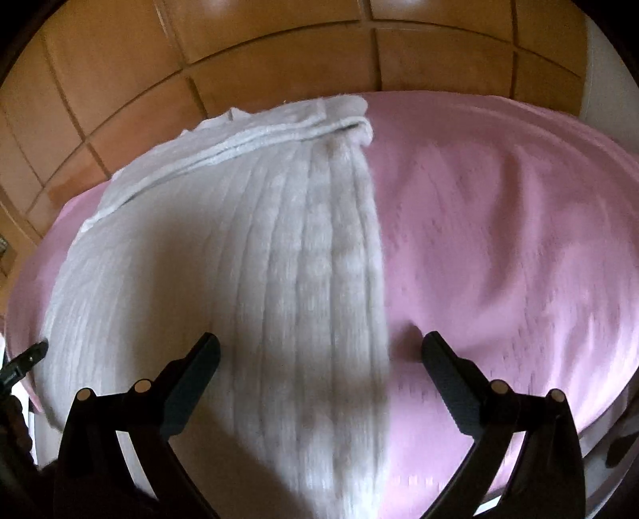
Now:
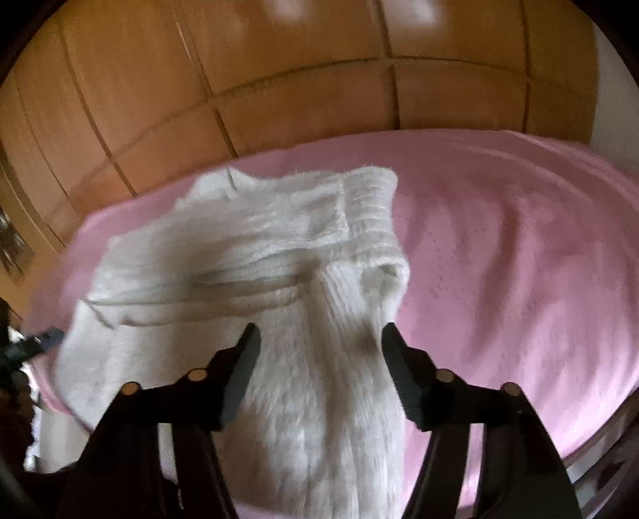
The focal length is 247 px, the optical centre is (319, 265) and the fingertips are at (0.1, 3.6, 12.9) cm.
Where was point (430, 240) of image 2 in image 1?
[425, 175]
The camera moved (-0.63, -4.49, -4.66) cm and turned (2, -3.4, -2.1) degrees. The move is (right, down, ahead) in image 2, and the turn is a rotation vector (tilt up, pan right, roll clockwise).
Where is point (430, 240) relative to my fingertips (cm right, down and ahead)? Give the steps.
Match in image 1: (425, 175)
Lens distortion: too large to triangulate
Depth by eye ≈ 23.4 cm
Right of the camera ≈ 11.4 cm
Down from the camera ≈ -2.6 cm
From the fingertips = (right, down, depth) − fingertips = (11.4, -2.6, 23.4) − (0.1, 3.6, 12.9) = (11.3, -6.2, 10.5) cm
Between the fingers? no
